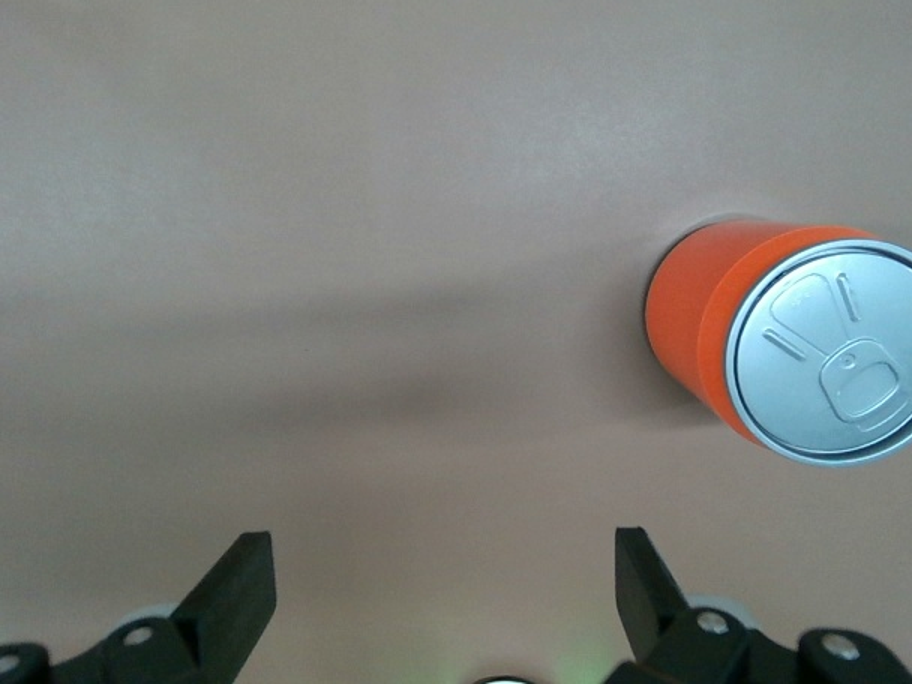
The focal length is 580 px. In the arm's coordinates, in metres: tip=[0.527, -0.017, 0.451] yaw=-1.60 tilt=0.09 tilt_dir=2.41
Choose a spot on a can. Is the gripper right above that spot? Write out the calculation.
Can: pixel (815, 335)
Spot straight below the gripper: (494, 302)
Gap right in the picture ≈ 0.230 m
Gap up in the picture ≈ 0.006 m (measured parallel to the ground, though from here the point appears below the landing spot)
Picture right, in the arm's axes = (cos(yaw), sin(yaw)) = (cos(-1.60), sin(-1.60)) = (-0.029, -1.000)
Picture up, in the arm's axes = (-sin(yaw), cos(yaw)) = (1.000, -0.029)
Move = gap right × picture right + gap up × picture up = 0.230 × (-0.029, -1.000) + 0.006 × (1.000, -0.029) = (-0.001, -0.230) m
New position = tip + move = (0.527, -0.017) + (-0.001, -0.230) = (0.526, -0.247) m
Distance to move = √((-0.001)² + (-0.230)²) = 0.230 m
Lined up (within 0.02 m)? 0.230 ≥ 0.02, so no
